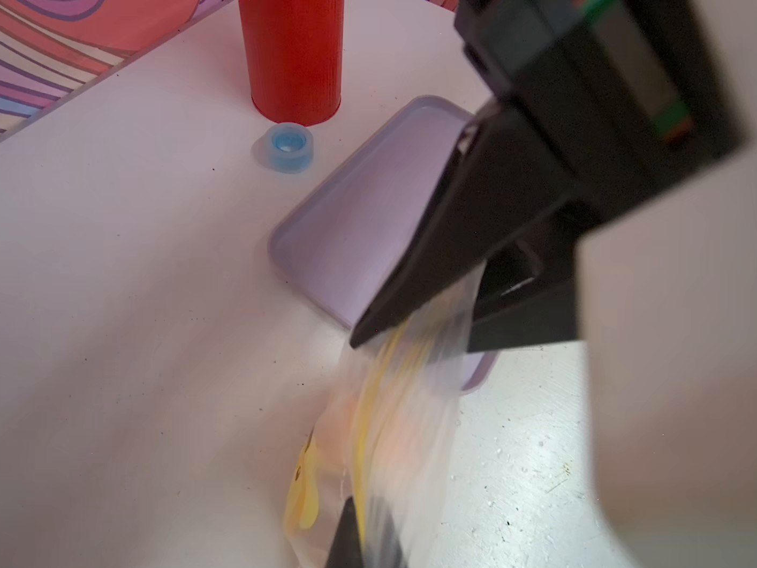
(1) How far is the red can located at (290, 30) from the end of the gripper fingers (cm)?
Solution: 40.2 cm.
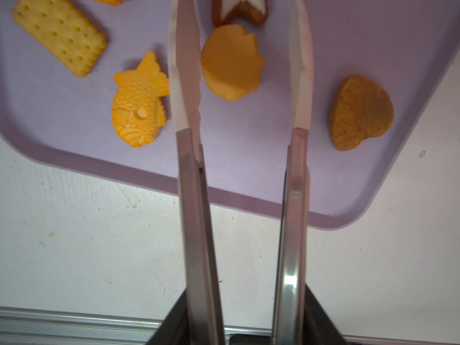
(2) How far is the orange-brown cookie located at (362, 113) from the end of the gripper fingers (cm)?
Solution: 14.1 cm.
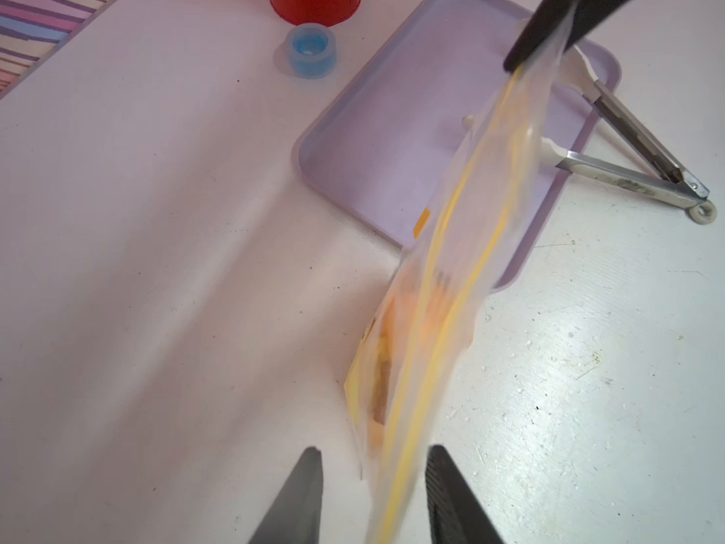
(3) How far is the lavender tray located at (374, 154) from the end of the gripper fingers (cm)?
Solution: 27.2 cm.
